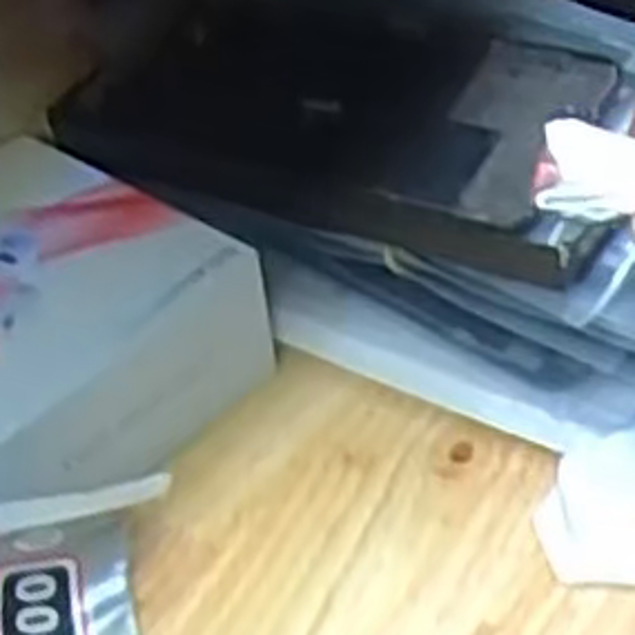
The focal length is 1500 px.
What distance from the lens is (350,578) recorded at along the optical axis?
1.247 ft

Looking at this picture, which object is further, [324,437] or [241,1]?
[241,1]

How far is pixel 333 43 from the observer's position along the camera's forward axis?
44.2 centimetres

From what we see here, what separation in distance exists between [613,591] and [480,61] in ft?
0.505

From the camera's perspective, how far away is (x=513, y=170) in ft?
1.296

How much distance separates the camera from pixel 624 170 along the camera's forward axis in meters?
0.324

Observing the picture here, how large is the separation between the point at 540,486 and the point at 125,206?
0.454 feet

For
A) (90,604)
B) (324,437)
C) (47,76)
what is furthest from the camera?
(47,76)

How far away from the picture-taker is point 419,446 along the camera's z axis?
41.1 centimetres

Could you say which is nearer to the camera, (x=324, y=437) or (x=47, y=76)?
(x=324, y=437)

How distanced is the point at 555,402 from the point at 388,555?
62 mm

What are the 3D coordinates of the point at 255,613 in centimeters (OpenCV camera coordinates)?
(-1.5, 7.3, 37.5)

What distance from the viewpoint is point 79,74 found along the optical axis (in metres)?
0.461

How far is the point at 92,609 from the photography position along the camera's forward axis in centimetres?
37.2

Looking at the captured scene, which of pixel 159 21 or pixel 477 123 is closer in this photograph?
pixel 477 123

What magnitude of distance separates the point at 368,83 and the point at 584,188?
11.6 cm

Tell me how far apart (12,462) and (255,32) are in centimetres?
16.0

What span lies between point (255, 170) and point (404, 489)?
3.72 inches

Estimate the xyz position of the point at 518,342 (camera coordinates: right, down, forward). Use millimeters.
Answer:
(55, 7, 408)

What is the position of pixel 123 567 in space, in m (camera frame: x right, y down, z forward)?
(-0.047, 0.062, 0.380)

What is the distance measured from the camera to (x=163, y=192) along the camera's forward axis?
43.1 centimetres

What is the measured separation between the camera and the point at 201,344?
40.7 cm

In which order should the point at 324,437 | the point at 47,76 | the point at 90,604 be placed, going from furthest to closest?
the point at 47,76, the point at 324,437, the point at 90,604
